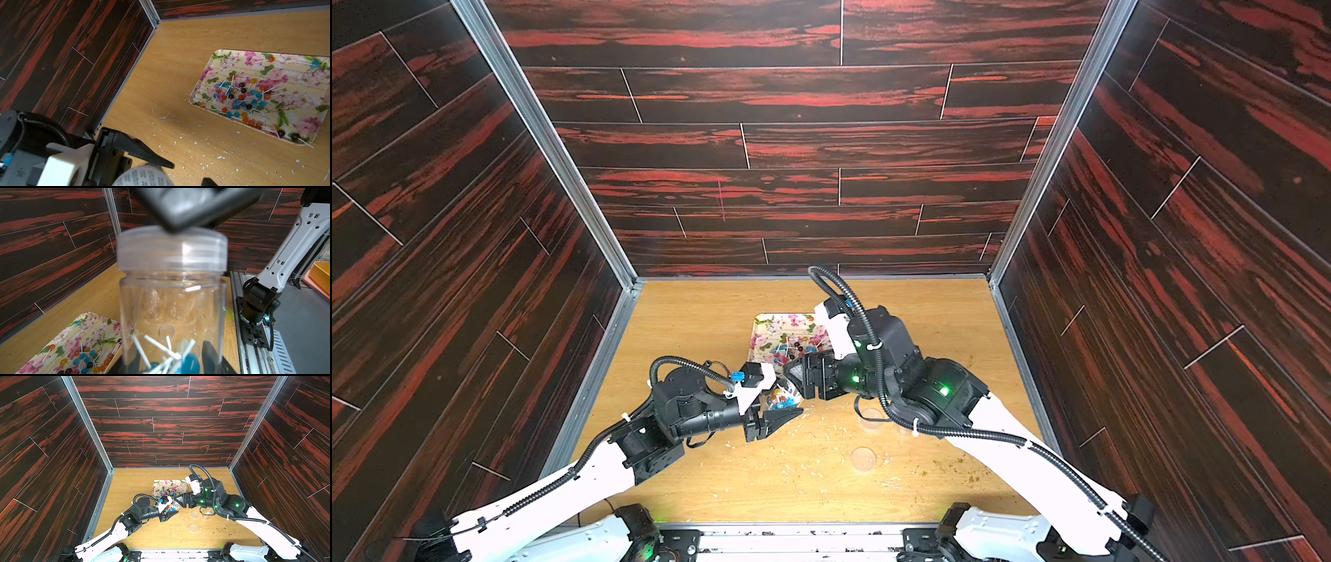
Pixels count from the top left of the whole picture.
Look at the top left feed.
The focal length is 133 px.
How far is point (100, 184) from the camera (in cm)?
15.6
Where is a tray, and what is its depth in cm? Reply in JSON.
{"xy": [302, 124], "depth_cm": 30.0}
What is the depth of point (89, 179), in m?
0.162
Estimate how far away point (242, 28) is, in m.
0.465
